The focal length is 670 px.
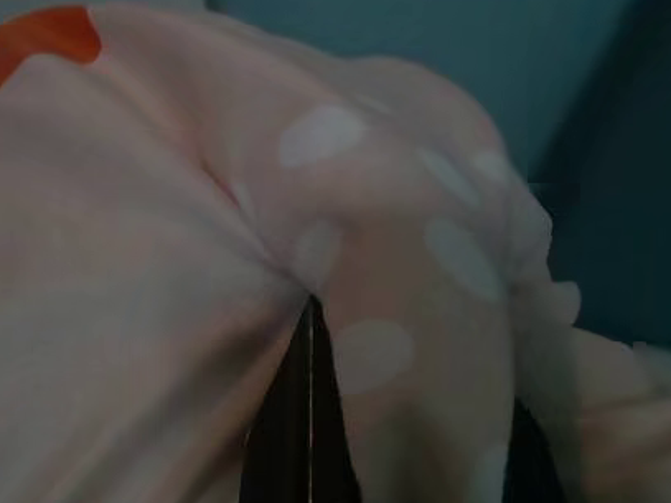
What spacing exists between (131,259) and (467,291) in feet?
0.18

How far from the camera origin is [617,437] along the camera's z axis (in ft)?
0.30

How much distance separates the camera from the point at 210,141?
0.12 m

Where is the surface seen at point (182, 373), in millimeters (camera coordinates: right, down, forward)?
(-22, 17, 97)

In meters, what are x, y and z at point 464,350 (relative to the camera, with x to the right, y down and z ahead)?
(0.015, 0.011, 0.078)

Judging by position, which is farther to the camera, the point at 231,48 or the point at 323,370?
the point at 231,48

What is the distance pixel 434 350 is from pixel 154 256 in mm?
51

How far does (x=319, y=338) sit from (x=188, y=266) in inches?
1.25

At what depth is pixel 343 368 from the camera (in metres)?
0.08

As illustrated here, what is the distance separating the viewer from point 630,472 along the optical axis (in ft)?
0.30

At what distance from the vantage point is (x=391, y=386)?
7.5cm

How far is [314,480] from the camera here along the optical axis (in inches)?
2.78

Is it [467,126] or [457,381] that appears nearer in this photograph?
[457,381]

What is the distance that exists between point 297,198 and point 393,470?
0.04 meters

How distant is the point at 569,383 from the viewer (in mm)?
99

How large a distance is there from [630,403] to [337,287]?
0.144ft

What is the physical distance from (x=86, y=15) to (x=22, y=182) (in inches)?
1.38

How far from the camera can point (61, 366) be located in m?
0.10

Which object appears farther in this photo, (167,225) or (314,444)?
(167,225)

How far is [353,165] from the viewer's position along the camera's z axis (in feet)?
0.32

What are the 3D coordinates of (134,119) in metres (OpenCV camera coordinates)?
(-0.037, -0.024, 0.121)
